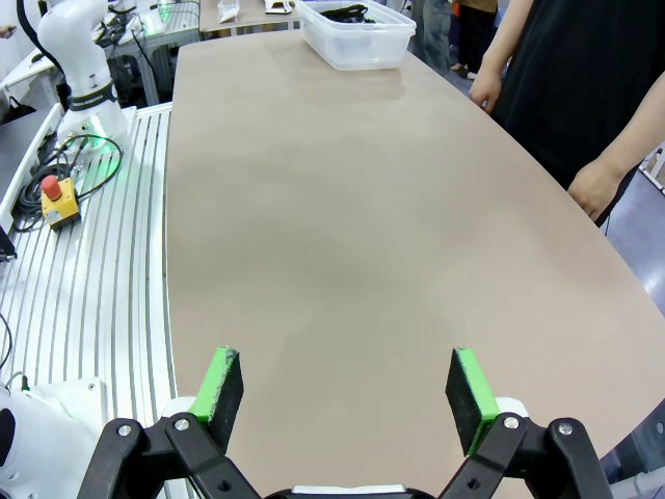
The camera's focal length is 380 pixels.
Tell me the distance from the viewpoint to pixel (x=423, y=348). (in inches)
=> 13.9 inches
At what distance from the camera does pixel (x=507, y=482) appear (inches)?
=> 10.4 inches
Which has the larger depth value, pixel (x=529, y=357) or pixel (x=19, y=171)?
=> pixel (x=19, y=171)
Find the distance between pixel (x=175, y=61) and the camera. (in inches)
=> 79.1 inches
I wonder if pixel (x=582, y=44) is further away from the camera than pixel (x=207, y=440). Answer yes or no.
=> yes
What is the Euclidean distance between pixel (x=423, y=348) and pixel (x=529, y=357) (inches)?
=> 4.6 inches
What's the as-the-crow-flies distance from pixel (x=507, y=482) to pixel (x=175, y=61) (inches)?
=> 100.2 inches
